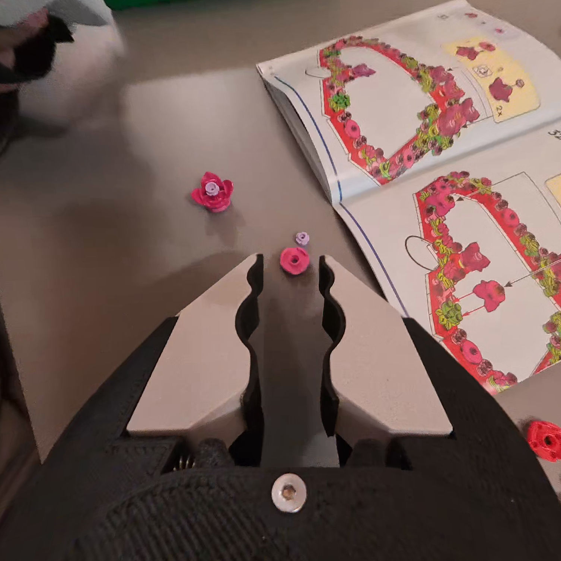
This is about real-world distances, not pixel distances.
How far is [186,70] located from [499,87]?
0.208m

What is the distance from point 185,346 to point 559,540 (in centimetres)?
8.4

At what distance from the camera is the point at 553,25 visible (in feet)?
0.708

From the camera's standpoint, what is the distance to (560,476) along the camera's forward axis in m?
0.125

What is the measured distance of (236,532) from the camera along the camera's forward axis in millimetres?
45

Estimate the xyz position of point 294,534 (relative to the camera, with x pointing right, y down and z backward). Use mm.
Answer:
(2, 39, -45)

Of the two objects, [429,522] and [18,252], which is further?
[18,252]

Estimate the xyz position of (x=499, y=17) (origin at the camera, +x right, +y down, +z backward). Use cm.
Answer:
(16.4, -19.7, -22.2)

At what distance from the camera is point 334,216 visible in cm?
17.5

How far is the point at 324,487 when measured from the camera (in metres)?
0.050

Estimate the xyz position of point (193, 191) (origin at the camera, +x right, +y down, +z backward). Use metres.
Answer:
(-0.050, -0.050, -0.172)

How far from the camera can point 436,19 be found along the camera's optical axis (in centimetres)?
21.7

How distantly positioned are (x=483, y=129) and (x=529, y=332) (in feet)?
0.400

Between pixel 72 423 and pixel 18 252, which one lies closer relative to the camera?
pixel 72 423

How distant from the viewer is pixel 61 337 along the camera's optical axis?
0.529ft

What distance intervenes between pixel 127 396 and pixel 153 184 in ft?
0.502

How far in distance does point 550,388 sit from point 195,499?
0.550ft

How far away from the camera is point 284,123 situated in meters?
0.201

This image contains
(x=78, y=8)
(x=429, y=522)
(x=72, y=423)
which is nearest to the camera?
(x=429, y=522)

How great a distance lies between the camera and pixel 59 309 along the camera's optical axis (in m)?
0.166

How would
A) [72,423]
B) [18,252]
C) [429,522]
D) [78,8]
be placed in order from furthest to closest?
[18,252], [78,8], [72,423], [429,522]

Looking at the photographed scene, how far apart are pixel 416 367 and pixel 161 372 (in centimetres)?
6.6
